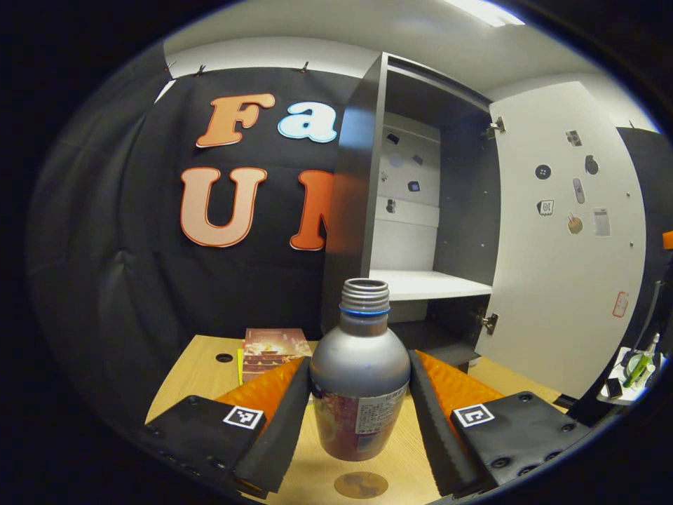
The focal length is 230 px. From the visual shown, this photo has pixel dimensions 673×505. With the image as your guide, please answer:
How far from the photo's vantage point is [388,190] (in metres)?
0.674

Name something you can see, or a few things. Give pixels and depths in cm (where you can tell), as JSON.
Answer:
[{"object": "silver bottle", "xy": [359, 372], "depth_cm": 10.0}, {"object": "wooden table", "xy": [205, 365], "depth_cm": 51.6}, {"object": "round brown coaster", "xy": [360, 485]}, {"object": "grey cabinet", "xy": [359, 210], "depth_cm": 39.4}]

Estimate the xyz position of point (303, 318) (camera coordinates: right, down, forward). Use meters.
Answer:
(-0.129, 0.284, 0.822)

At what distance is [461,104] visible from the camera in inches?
16.68

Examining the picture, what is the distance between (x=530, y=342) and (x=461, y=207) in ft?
1.595

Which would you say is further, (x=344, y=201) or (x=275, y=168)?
(x=275, y=168)

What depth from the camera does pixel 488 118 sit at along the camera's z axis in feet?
1.456

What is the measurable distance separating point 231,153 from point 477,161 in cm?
83.2

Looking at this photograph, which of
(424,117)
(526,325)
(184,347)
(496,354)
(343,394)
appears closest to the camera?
(343,394)

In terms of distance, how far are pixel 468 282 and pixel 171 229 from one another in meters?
1.003

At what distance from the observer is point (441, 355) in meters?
0.442

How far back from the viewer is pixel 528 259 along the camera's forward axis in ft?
1.112

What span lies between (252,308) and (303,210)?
450 millimetres

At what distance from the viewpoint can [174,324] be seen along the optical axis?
71.0cm

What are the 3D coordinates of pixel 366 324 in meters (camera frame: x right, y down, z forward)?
(0.015, 0.042, 0.108)

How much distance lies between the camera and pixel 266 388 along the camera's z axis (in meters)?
0.095

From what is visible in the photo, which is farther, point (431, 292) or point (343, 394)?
point (431, 292)

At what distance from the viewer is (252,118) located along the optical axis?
27.09 inches
